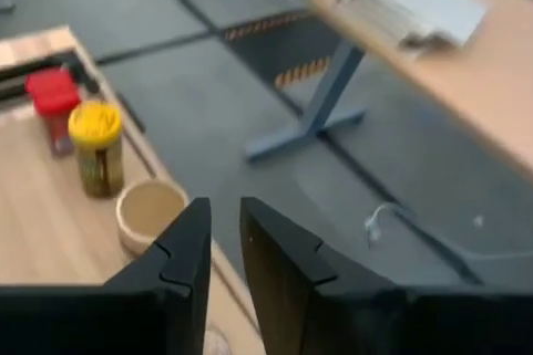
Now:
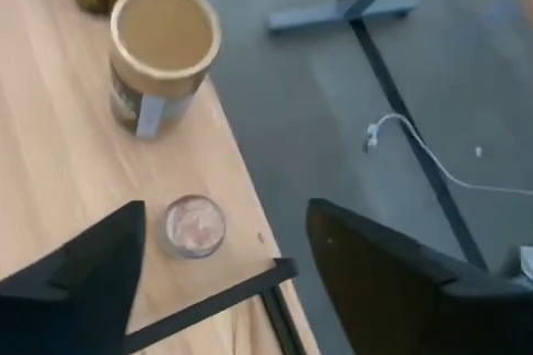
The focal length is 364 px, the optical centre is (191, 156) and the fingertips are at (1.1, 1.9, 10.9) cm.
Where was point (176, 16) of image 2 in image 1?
[158, 199]
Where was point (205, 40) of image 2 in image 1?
[182, 208]
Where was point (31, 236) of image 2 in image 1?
out of view
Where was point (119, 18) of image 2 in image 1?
[121, 207]
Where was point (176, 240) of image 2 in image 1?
out of view
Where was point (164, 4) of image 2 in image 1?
[149, 193]
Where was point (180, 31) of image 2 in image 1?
[163, 206]
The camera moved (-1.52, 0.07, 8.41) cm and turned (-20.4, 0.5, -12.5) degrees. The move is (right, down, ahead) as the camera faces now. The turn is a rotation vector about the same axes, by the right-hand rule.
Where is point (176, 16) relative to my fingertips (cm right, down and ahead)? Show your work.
Match in image 1: (158, 199)
Lens distortion: small
Corrected for the turn = (158, 199) rotated by (20.4, -0.5, 12.5) degrees = (160, 60)
Parallax in y = 60 - 16 = 44 px
Pixels from centre = 60 - 156 = -96 px
Depth = (focal length * move down - pixels from centre * move ahead) / parallax = (364 * 0.07 - (-96) * 8.41) / 44 = (25.48 - (-807.36)) / 44 = 832.84 / 44 = 18.9 cm
Right of the camera = (x - centre x) * depth / focal length = (176 - 191) * 18.9 / 364 = -0.8 cm
Down from the camera = (y - centre y) * depth / focal length = (16 - 156) * 18.9 / 364 = -7.3 cm
Offset = (right, down, depth) - fingertips = (-0.8, -7.3, 18.9) - (1.1, 1.9, 10.9) = (-1.9, -9.2, 8.0) cm
Between the fingers? no
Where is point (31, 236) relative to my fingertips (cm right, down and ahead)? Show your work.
Match in image 1: out of view, so can't triangulate
Depth ~ 25.0 cm
Right of the camera = (x - centre x) * depth / focal length = (31 - 191) * 25.0 / 364 = -11.0 cm
Down from the camera = (y - centre y) * depth / focal length = (236 - 156) * 25.0 / 364 = 5.5 cm
Offset = (right, down, depth) - fingertips = (-11.0, 5.5, 25.0) - (1.1, 1.9, 10.9) = (-12.1, 3.6, 14.1) cm
Between the fingers? no
